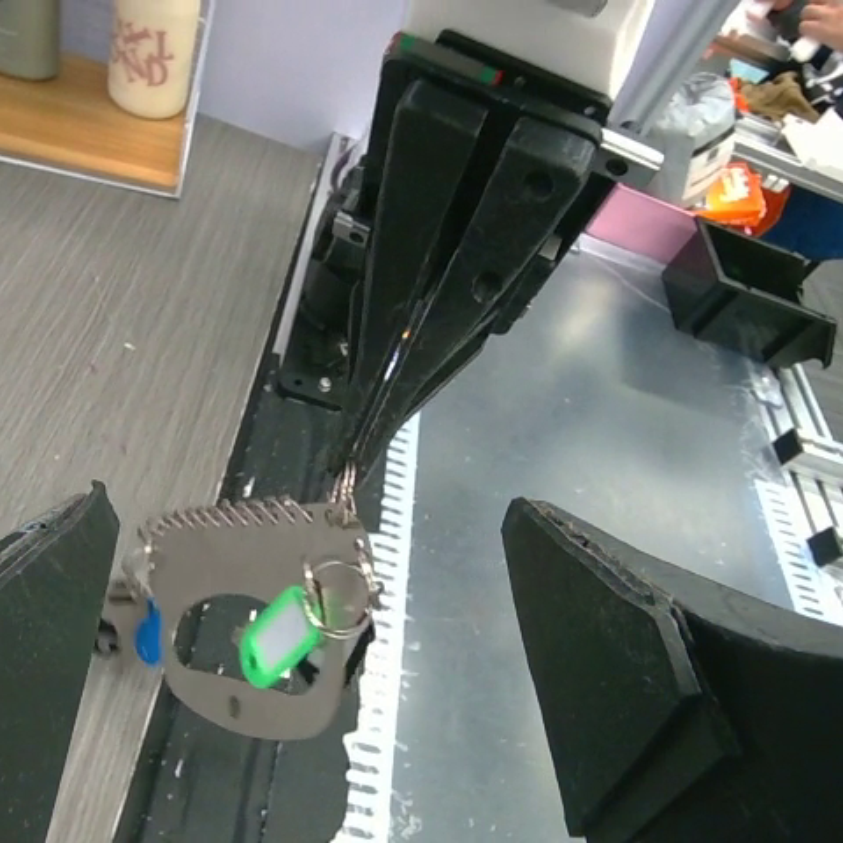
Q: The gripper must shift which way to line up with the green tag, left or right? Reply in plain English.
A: Pretty sure it's left.
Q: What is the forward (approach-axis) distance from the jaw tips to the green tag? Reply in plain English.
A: Approximately 0.9cm.
